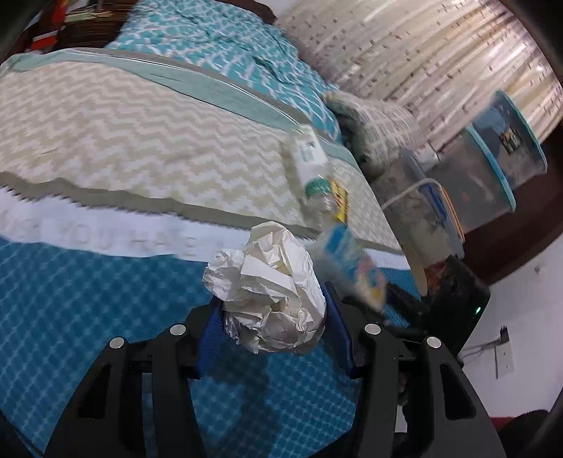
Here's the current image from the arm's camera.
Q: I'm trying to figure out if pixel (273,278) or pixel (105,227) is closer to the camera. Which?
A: pixel (273,278)
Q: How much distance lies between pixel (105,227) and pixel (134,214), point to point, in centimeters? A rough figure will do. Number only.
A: 3
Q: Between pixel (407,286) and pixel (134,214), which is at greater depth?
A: pixel (407,286)
